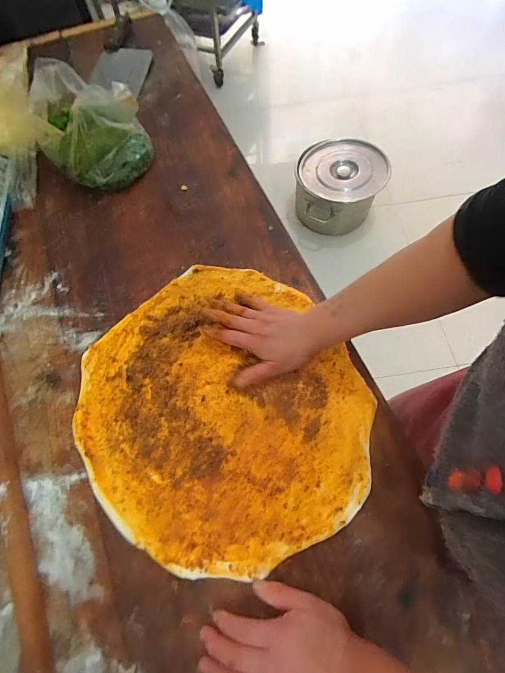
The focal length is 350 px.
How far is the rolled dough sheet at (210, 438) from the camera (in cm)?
46.8
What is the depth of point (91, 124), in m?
0.535
